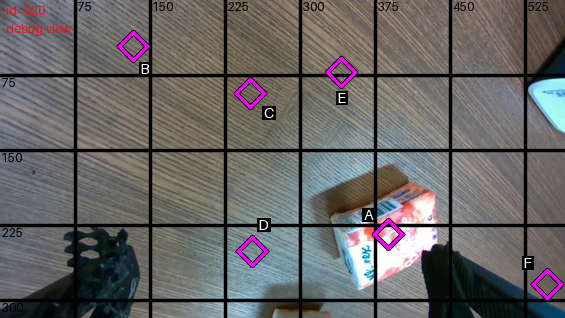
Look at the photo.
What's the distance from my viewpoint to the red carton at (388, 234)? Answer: Estimated at 7.7 inches.
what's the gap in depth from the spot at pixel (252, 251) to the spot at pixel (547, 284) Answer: Looks like 6.0 inches.
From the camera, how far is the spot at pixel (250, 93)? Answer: Roughly 6.5 inches from the viewpoint.
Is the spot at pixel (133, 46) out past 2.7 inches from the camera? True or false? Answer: true
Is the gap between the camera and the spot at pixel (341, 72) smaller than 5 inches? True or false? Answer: false
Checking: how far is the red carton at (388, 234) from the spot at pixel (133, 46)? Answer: About 7.4 inches.
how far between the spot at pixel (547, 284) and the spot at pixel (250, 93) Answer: roughly 17.5 inches
